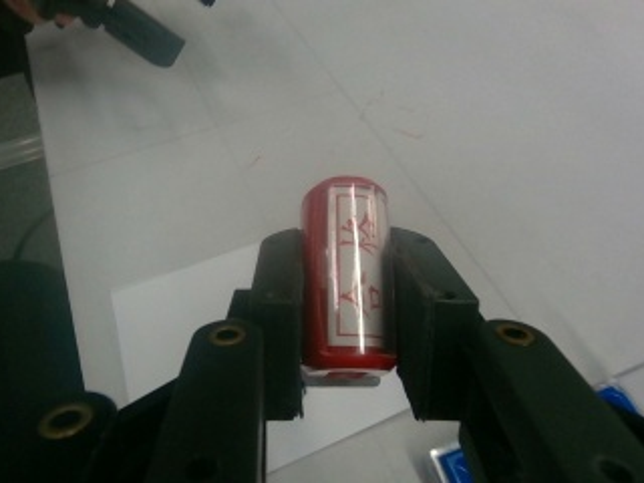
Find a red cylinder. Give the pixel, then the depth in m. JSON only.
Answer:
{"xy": [347, 288], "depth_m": 0.088}

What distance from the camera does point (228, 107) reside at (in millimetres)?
293

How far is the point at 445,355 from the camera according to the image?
0.07m

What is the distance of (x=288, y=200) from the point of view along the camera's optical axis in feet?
0.83

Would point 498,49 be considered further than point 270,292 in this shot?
Yes

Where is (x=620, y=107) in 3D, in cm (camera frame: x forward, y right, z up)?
(30.7, 20.6, 9.2)

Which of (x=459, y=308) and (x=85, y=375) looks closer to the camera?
(x=459, y=308)

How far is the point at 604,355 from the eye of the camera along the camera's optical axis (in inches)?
8.20

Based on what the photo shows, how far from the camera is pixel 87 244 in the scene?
22.9 cm

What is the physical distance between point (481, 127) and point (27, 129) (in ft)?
3.88

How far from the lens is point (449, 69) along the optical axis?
32.4cm

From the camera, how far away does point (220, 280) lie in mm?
220

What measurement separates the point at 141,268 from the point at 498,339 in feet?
0.64

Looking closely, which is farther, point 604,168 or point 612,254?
point 604,168

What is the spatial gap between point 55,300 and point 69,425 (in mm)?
250

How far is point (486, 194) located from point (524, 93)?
0.339 feet

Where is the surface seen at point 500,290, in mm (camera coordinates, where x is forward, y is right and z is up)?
(225, 90, -25)

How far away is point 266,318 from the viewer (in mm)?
74
